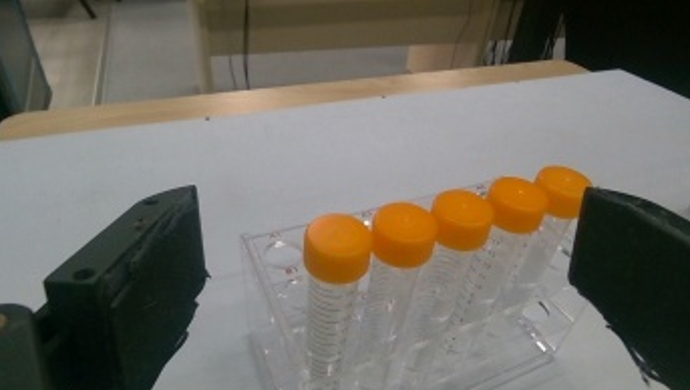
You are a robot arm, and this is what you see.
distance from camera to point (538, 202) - 15.4cm
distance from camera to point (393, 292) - 14.7cm
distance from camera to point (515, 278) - 18.9cm
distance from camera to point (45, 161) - 35.8cm
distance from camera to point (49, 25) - 282.6cm
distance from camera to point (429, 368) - 18.8cm
